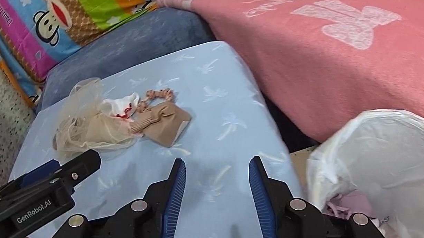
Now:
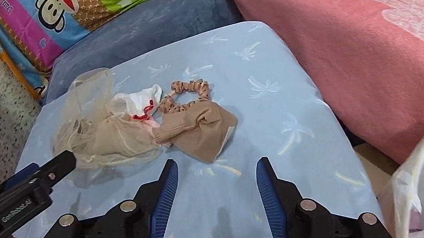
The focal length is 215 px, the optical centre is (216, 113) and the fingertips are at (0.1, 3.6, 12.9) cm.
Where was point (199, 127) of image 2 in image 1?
[161, 119]
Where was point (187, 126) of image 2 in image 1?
[152, 119]
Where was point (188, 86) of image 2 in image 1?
[158, 94]
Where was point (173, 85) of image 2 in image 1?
[147, 93]
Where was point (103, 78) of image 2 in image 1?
[95, 87]
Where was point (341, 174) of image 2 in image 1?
[264, 153]
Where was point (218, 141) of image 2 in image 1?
[174, 130]
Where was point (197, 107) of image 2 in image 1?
[160, 106]
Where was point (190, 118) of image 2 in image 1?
[154, 113]
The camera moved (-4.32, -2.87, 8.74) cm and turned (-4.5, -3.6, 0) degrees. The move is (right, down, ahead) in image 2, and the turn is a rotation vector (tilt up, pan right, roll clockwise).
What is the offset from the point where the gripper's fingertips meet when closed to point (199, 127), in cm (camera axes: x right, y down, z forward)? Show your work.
Same point in image 1: (161, 119)
Lens distortion: small
Without the rotation = (161, 119) rotated by (4.5, 3.6, 0) degrees = (175, 102)
Parallax in y = 102 − 127 = -25 px
Pixels from centre = 102 − 113 = -11 px
Depth = (focal length × move down − pixels from centre × move ahead) / parallax = (215 × (-2.87) − (-11) × 8.74) / (-25) = (-617.05 − (-96.14)) / (-25) = -520.91 / (-25) = 20.8 cm
Right of the camera = (x − centre x) × depth / focal length = (199 − 216) × 20.8 / 215 = -1.6 cm
Down from the camera = (y − centre y) × depth / focal length = (127 − 113) × 20.8 / 215 = 1.4 cm
Offset = (right, down, depth) − fingertips = (-1.6, 1.4, 20.8) − (0.1, 3.6, 12.9) = (-1.7, -2.2, 7.9) cm
Is that point where the fingertips would close? no
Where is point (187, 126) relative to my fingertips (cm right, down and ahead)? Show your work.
Same point in image 1: (152, 119)
Lens distortion: small
Without the rotation = (152, 119) rotated by (4.5, 3.6, 0) degrees = (166, 102)
Parallax in y = 102 − 126 = -24 px
Pixels from centre = 102 − 113 = -11 px
Depth = (focal length × move down − pixels from centre × move ahead) / parallax = (215 × (-2.87) − (-11) × 8.74) / (-24) = (-617.05 − (-96.14)) / (-24) = -520.91 / (-24) = 21.7 cm
Right of the camera = (x − centre x) × depth / focal length = (187 − 216) × 21.7 / 215 = -2.9 cm
Down from the camera = (y − centre y) × depth / focal length = (126 − 113) × 21.7 / 215 = 1.3 cm
Offset = (right, down, depth) − fingertips = (-2.9, 1.3, 21.7) − (0.1, 3.6, 12.9) = (-3.0, -2.3, 8.8) cm
Is that point where the fingertips would close? no
